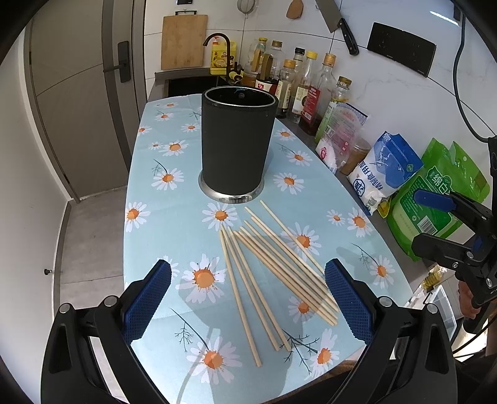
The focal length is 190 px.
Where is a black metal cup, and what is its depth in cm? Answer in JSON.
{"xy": [237, 115], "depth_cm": 20.8}
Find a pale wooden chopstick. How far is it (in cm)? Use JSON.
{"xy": [226, 257], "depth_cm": 25.0}
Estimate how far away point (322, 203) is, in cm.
34.0
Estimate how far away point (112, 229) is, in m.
1.165
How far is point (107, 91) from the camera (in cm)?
78.3
